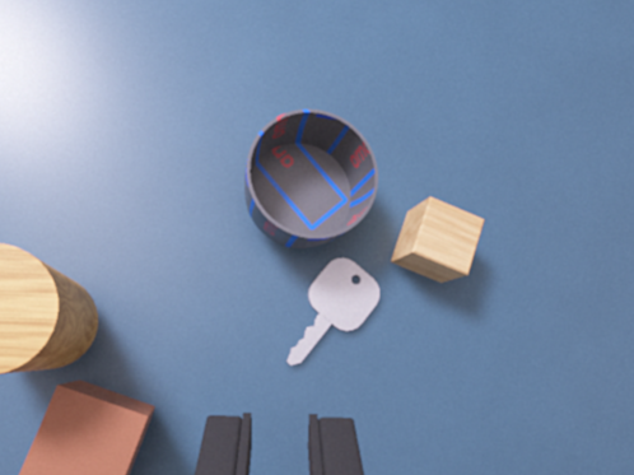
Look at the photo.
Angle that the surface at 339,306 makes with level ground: 0°
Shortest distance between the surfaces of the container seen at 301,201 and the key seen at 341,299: 7 mm
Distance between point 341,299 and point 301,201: 41 mm
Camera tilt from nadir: 18°
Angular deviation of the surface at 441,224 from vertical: 90°
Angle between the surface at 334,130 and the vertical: 2°
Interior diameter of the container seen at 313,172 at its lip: 44 mm
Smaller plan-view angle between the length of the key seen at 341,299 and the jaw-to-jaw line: 51°
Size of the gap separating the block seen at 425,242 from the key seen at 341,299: 11 mm
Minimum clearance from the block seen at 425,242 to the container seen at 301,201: 20 mm
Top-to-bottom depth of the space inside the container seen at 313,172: 24 mm
